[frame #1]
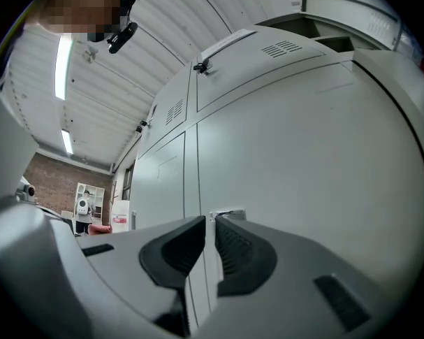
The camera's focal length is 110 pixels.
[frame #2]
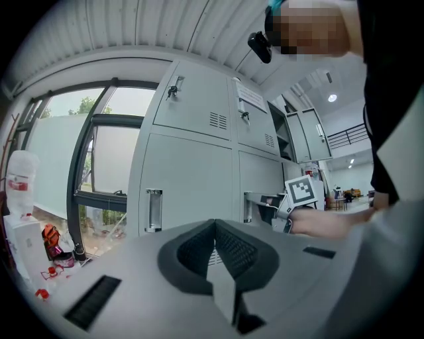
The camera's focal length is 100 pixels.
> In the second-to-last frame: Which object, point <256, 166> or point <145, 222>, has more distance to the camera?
point <145, 222>
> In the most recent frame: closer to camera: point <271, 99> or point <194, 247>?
point <194, 247>
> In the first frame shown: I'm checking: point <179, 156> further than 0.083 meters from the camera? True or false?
True
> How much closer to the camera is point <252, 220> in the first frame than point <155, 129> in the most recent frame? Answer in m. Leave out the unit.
0.156
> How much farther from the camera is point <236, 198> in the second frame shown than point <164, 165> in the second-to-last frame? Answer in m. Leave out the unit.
0.101
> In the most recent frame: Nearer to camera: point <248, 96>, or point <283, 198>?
point <283, 198>
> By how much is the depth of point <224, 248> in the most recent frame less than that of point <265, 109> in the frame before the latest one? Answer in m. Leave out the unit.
0.032
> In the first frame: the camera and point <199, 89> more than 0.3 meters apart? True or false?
False
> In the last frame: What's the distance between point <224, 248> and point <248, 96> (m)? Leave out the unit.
0.649
